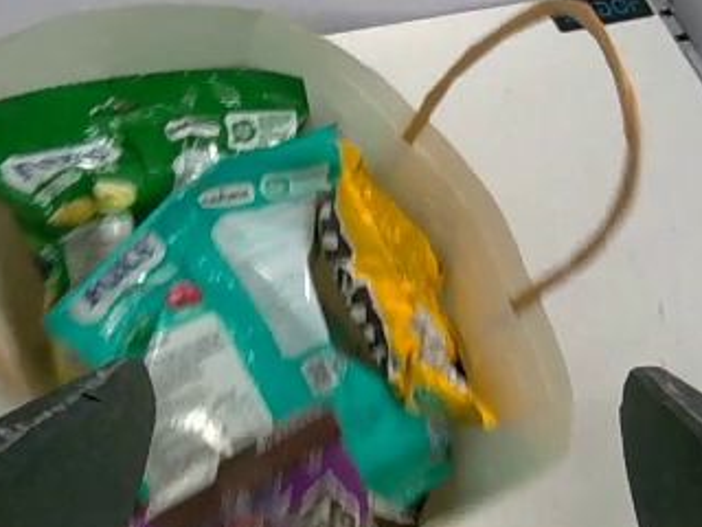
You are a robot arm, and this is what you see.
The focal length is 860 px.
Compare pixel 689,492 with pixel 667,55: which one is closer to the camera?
pixel 689,492
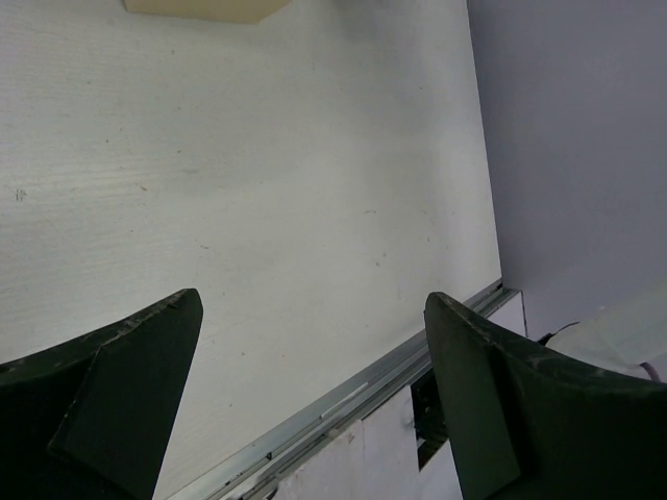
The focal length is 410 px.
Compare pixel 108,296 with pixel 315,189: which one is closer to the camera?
pixel 108,296
